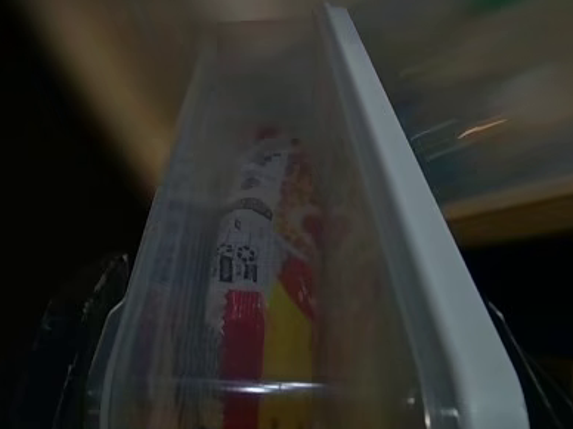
> quick q: point (213, 266) farther from cam than point (189, 395)?
yes
> Give the depth of point (440, 260) relative to the camera. Use cm. Tell me briefly.
7.9 cm, roughly.
> the depth at point (502, 423), in cm? Tell me briefly.
That's 6.4 cm.
> Work out how far point (219, 252) is from the camera's viewpoint. Use cm. Tell me briefly.
The camera is 10.3 cm from point (219, 252).
